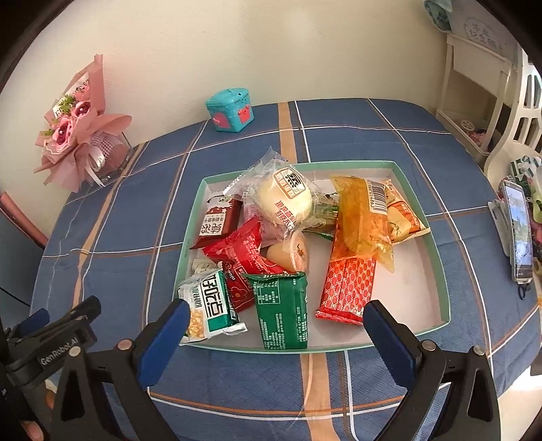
Input: Does the camera see the brown pack at (217,224) at a greater distance than the red patterned bar at (349,288)?
[A] No
[B] Yes
Output: B
Input: Give an estimate of the distance between the spot at (313,155) and the brown pack at (217,224).
[A] 0.196 m
[B] 0.054 m
[C] 0.103 m
Output: A
Input: Estimate the distance between the camera and the red pack at (244,260).
[A] 0.189 m
[B] 0.111 m
Output: A
Input: Measure how much further back the spot at (101,269) is relative to the white-and-green corn pack at (212,305).
[A] 0.037 m
[B] 0.105 m
[C] 0.176 m
[D] 0.062 m
Output: B
Input: Work out how far the green pack at (283,312) is from the camera's viewpoint.
[A] 0.169 m
[B] 0.244 m
Output: A
